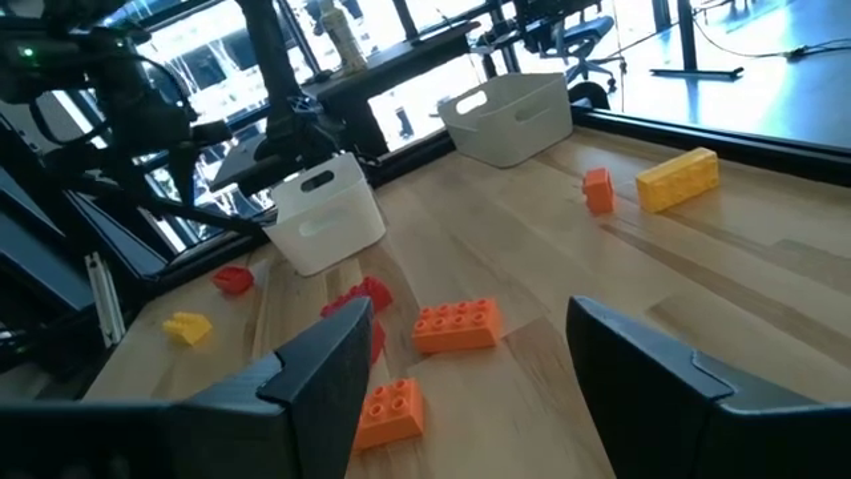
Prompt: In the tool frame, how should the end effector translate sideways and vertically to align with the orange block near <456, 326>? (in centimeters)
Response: 0.7 centimeters right / 11.7 centimeters down.

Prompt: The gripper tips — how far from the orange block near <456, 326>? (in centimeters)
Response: 21.7 centimeters.

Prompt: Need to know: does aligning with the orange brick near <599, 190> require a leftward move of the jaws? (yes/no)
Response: No.

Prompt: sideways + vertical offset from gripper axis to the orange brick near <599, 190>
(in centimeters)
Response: 14.5 centimeters right / 4.2 centimeters down.

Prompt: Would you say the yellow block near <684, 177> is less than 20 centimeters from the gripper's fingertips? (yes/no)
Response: No.

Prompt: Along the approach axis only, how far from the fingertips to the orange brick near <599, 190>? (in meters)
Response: 0.299 meters.

